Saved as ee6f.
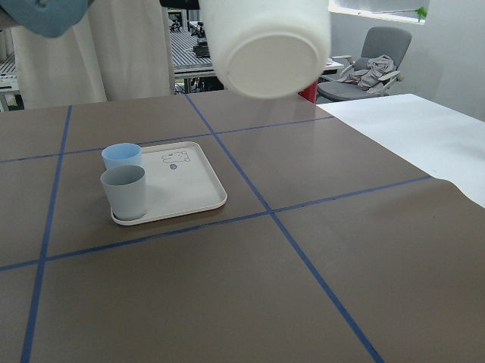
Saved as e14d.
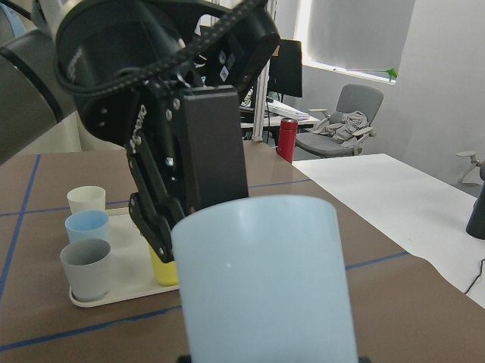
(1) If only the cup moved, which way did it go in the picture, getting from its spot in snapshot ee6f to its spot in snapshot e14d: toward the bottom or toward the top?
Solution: toward the bottom
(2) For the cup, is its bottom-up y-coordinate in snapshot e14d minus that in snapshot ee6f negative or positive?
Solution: negative
